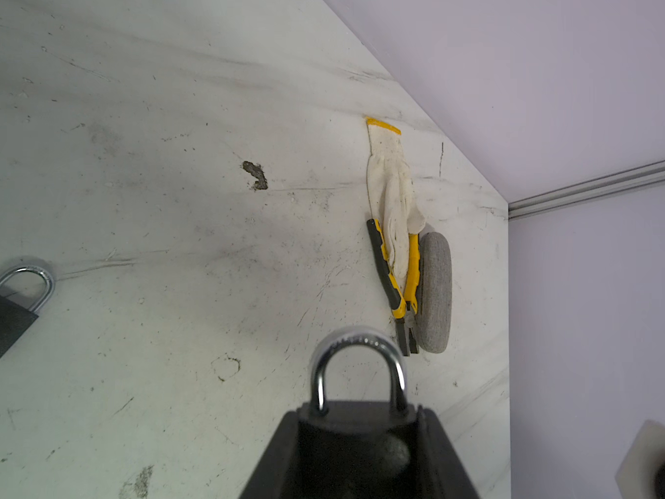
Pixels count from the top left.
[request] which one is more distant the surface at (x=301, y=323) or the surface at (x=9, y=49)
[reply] the surface at (x=301, y=323)
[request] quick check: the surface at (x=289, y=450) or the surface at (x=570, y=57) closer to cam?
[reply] the surface at (x=289, y=450)
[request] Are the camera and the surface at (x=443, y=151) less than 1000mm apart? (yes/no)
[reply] yes
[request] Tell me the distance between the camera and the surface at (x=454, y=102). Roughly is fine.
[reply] around 560mm
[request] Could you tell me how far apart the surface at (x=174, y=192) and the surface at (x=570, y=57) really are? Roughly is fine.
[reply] around 548mm
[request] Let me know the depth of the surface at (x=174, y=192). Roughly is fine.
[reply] around 288mm
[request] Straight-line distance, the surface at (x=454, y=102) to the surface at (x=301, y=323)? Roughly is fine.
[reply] around 451mm
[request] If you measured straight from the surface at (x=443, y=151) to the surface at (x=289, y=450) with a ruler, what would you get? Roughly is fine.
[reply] around 589mm
